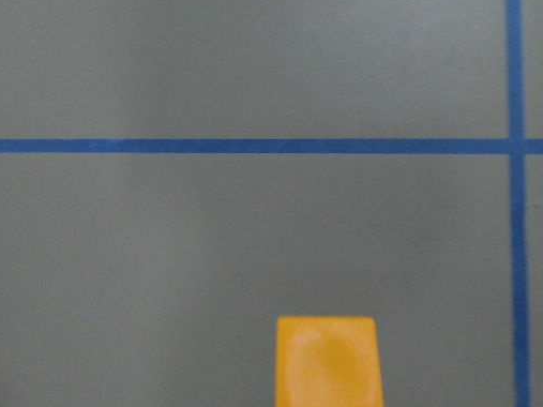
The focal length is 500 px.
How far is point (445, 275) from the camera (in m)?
0.314
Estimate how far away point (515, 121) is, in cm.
31.7
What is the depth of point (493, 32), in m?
0.322
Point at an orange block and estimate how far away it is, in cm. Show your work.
Location: (330, 395)
Edge pixels: (276, 392), (381, 392)
Apparent size = 381 - 276 = 105 px
Actual size: about 3.2 cm
Distance from the camera = focal length * actual size / apparent size = 500 * 3.2 / 105 = 15.2 cm
